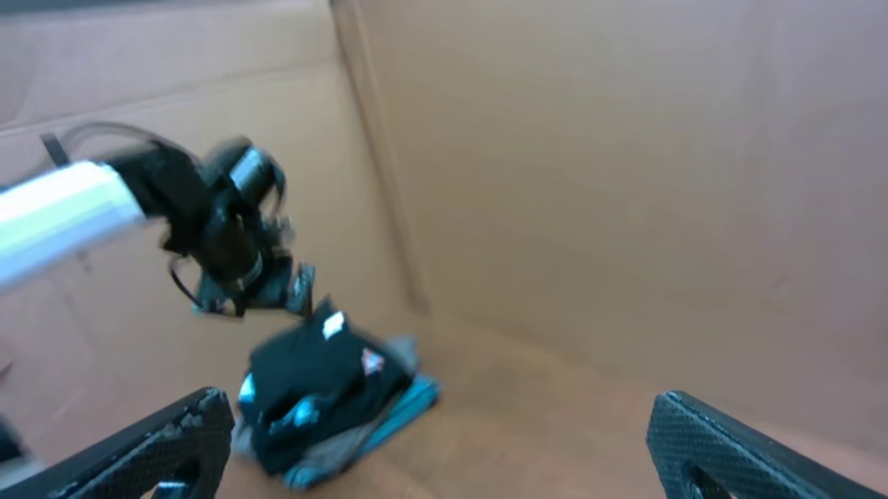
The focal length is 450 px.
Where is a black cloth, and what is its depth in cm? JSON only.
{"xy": [310, 365], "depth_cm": 74.3}
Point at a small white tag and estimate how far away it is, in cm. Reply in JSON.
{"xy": [335, 323], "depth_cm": 82.0}
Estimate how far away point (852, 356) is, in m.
0.529
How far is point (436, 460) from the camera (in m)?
0.692
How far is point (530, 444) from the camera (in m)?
0.685
